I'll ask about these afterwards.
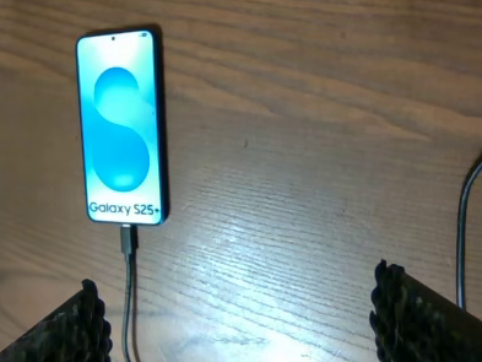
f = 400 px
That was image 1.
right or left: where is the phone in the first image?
Left
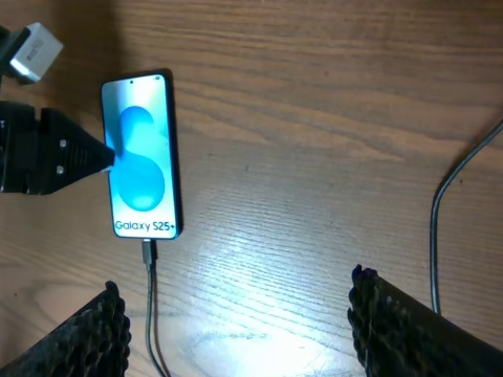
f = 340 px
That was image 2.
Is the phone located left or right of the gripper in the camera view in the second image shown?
Left
